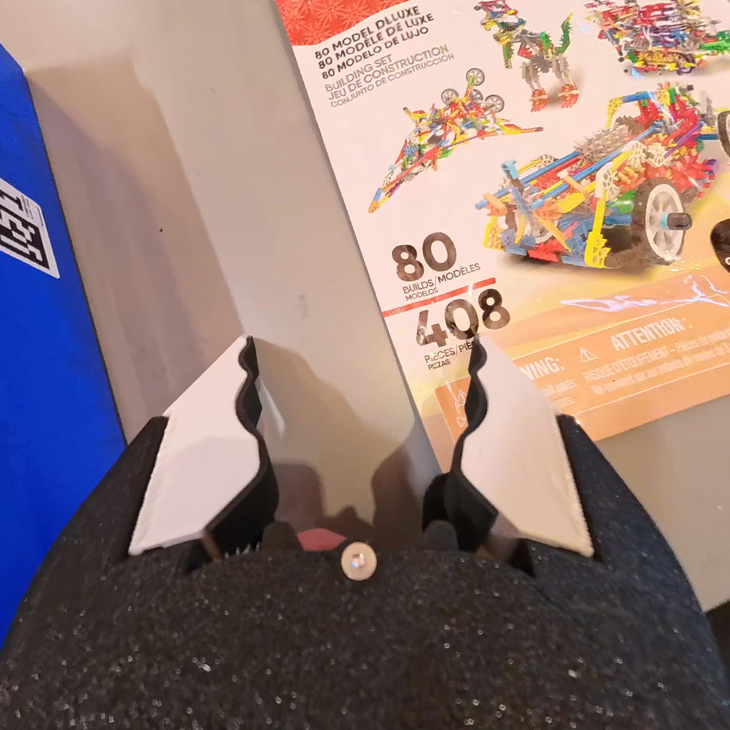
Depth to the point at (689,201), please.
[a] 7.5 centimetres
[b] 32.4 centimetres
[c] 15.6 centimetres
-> [c] 15.6 centimetres
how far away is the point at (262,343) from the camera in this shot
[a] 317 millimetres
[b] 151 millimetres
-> [b] 151 millimetres
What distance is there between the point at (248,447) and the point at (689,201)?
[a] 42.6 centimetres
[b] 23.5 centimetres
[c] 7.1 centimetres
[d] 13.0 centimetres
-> [b] 23.5 centimetres
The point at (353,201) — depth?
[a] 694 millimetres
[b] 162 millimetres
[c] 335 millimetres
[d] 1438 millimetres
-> [b] 162 millimetres
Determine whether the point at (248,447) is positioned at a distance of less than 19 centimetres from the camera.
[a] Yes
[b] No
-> [a] Yes
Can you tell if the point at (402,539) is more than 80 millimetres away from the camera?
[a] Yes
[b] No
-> [a] Yes
